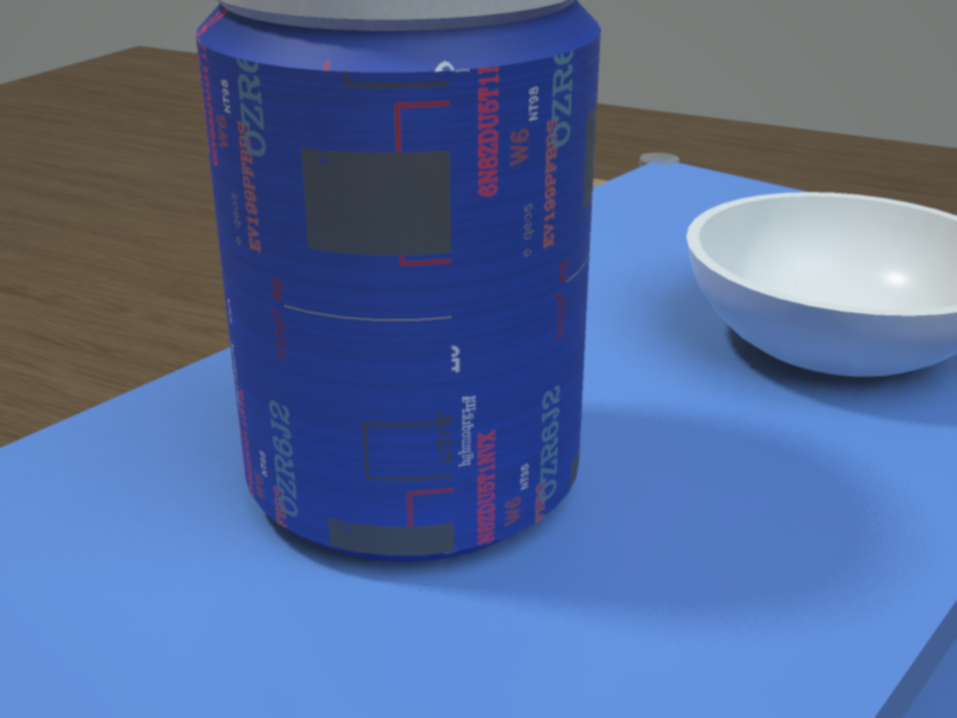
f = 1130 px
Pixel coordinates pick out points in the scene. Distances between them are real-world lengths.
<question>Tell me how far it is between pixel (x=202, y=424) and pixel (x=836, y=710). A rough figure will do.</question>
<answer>About 15 cm, straight-line.</answer>
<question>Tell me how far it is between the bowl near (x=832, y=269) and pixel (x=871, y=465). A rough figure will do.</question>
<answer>About 9 cm, straight-line.</answer>
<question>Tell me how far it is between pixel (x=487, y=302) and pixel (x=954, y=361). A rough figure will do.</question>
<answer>About 16 cm, straight-line.</answer>
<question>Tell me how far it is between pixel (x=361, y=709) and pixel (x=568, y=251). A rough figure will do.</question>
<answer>About 8 cm, straight-line.</answer>
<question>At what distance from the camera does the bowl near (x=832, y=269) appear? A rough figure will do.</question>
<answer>The camera is 32 cm from the bowl near (x=832, y=269).</answer>
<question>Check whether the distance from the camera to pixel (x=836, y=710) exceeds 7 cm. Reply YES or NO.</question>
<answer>YES</answer>
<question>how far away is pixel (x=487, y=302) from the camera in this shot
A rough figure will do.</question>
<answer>Roughly 19 cm.</answer>
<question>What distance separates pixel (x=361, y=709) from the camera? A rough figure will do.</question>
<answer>I'd say 18 cm.</answer>
